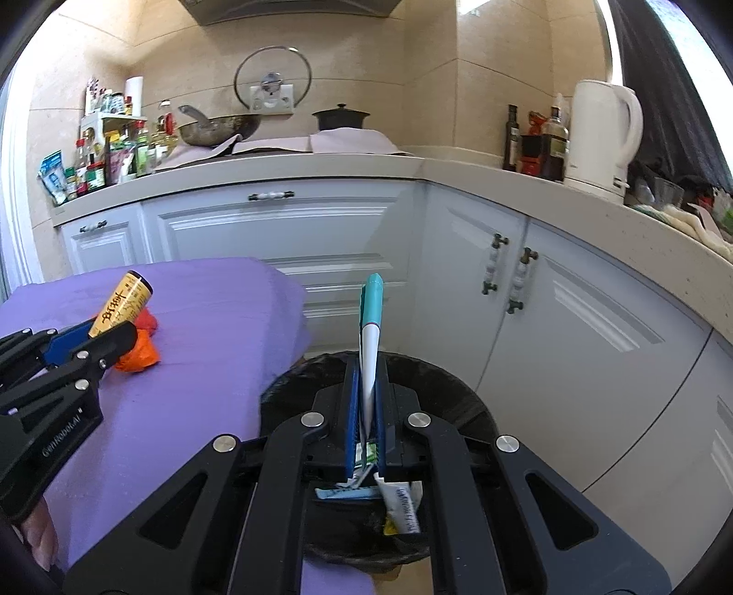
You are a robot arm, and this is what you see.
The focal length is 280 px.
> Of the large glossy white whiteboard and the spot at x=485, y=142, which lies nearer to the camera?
not visible
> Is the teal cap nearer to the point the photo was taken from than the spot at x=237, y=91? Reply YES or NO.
YES
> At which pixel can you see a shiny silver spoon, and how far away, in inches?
not in view
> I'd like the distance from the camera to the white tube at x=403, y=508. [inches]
~9.9 in
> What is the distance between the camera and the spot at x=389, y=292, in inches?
~34.7 in
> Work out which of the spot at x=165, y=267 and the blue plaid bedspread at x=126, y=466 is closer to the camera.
can't see any blue plaid bedspread
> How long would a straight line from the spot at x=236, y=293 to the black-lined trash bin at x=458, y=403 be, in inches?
~12.4 in
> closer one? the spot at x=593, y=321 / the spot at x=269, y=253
the spot at x=593, y=321
